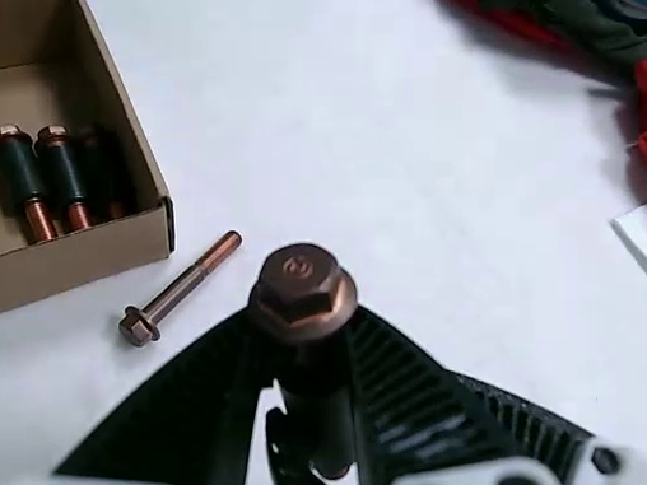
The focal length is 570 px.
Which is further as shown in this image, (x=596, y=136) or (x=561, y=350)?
(x=596, y=136)

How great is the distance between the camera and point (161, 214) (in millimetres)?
268

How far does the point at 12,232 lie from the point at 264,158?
14.1cm

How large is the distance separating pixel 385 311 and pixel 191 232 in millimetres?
113

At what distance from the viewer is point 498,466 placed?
0.255ft

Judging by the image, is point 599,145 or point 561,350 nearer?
point 561,350

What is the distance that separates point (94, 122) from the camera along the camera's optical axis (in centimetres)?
33.9

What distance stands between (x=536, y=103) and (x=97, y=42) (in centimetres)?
29.7

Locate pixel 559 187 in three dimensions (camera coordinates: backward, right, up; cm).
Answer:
(-37.7, 15.6, 3.6)

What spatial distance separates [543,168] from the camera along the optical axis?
0.383m

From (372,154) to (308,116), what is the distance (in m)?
0.049

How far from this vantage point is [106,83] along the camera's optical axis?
308mm

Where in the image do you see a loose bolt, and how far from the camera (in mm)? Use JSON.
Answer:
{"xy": [181, 289], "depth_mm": 284}

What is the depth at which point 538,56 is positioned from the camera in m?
0.441

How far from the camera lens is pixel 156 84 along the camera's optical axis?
1.194 feet

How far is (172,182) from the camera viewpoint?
33.0 centimetres

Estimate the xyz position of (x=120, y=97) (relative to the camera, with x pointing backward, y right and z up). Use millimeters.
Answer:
(-288, -102, 73)

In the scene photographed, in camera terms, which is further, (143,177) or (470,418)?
(143,177)
